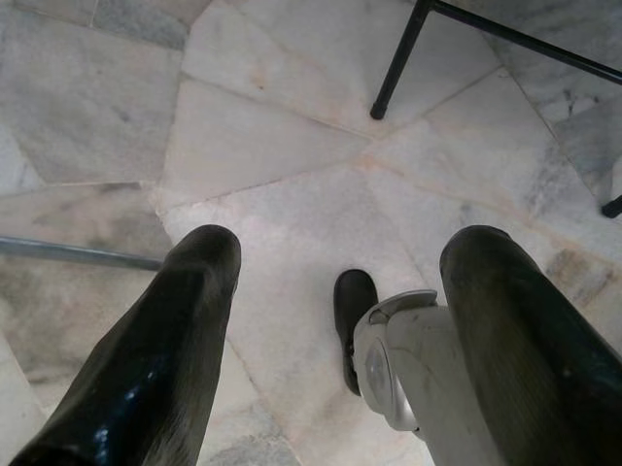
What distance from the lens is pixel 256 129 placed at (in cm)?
62.6

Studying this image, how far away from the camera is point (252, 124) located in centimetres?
62.7

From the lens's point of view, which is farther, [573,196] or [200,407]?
[573,196]

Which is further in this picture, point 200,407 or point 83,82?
point 83,82

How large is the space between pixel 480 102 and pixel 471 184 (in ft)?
0.450

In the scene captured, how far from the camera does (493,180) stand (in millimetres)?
624

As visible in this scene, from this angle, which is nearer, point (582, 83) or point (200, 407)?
point (200, 407)

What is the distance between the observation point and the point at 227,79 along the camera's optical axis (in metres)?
0.633

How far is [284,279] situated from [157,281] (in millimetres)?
540

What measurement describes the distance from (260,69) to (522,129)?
0.434 metres

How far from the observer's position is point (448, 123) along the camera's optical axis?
0.630 m

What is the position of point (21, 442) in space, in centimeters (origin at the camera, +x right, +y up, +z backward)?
(-43.6, -31.3, -58.2)

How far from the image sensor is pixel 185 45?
637mm

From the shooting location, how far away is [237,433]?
0.587m

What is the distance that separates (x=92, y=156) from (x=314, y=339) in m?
0.454

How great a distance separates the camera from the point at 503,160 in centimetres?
62.7

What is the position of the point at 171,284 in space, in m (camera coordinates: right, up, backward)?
(-0.026, -0.009, -0.071)
